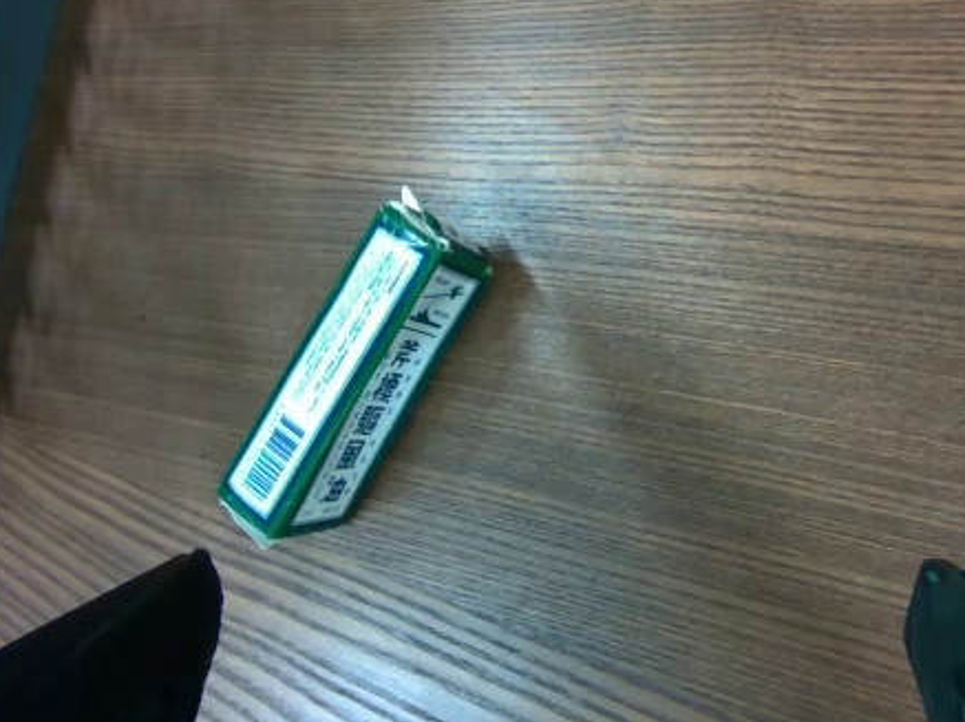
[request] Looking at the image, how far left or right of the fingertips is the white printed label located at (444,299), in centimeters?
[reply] Estimate: 3.4cm left.
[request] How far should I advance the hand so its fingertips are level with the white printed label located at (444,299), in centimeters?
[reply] Looks like 11.7cm.
